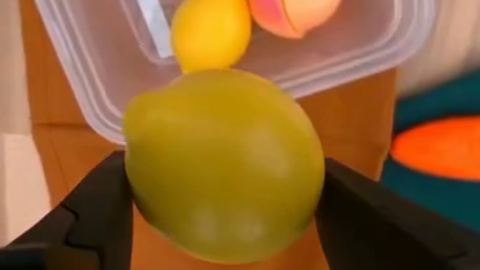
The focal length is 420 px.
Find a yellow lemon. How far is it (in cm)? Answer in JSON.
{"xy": [225, 164], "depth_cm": 8.1}
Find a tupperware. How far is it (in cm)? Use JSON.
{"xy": [382, 31], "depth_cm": 20.3}
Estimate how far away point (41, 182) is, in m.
0.289
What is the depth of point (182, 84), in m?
0.090
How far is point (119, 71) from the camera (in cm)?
23.5
